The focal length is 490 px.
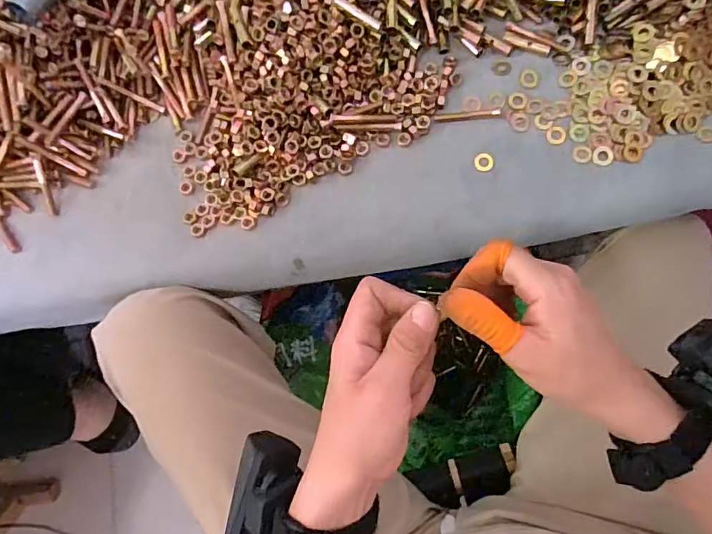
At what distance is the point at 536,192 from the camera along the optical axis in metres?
0.410

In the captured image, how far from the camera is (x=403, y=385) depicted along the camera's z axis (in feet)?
0.855

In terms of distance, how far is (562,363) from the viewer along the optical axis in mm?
255

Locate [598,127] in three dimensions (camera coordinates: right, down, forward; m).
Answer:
(0.207, -0.118, 0.402)

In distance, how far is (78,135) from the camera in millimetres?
471

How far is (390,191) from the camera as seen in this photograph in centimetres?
43.2

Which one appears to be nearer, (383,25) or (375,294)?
(375,294)

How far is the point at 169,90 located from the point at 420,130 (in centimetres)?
23.5

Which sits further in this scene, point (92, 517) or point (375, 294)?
point (92, 517)

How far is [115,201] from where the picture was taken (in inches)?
18.45

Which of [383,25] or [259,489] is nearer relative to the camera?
[259,489]

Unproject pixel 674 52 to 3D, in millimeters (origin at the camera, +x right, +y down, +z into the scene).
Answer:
(269, -180, 392)

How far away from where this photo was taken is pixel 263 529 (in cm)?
28.4

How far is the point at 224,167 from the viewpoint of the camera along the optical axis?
1.462 feet

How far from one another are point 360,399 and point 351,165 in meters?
0.240

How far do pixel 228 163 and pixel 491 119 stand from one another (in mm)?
233

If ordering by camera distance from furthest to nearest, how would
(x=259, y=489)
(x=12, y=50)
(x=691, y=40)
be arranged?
(x=12, y=50), (x=691, y=40), (x=259, y=489)

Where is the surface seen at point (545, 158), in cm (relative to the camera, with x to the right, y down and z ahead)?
(16.4, -9.3, 41.0)

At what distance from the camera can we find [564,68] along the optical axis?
420mm

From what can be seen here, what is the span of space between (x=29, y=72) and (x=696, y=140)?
0.573 m

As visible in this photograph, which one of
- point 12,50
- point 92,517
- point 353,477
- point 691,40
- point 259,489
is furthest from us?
point 92,517

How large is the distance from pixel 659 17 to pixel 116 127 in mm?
493

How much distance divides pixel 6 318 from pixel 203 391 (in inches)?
8.73
